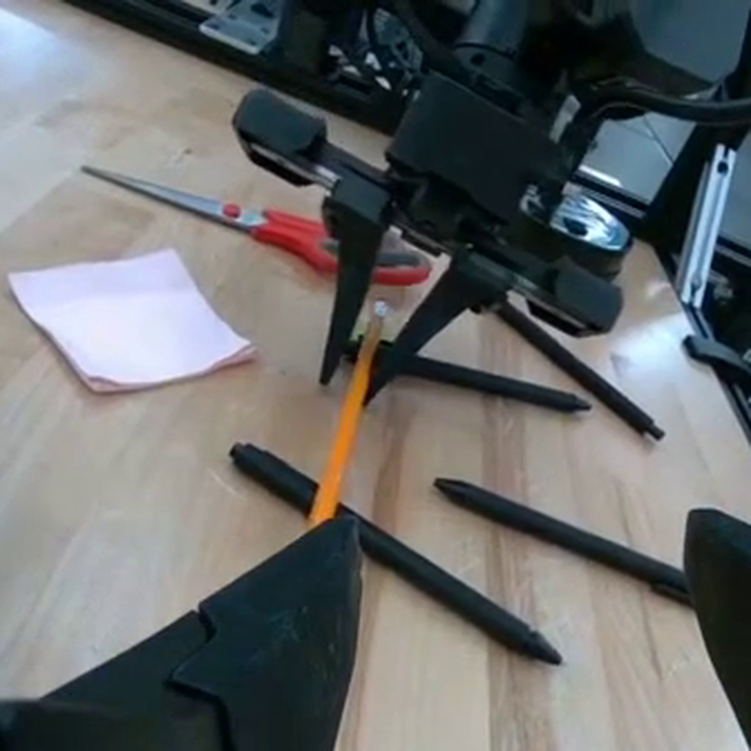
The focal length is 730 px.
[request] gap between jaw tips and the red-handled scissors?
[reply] About 33.9 centimetres straight-line.
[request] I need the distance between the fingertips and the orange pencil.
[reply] Approximately 17.1 centimetres.
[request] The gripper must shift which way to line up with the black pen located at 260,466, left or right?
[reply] Left, no doubt.
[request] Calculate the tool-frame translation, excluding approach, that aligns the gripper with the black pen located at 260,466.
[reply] Shift 8.1 centimetres left and 5.5 centimetres down.
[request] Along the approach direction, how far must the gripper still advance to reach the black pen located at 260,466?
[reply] 14.7 centimetres in the pointing direction.
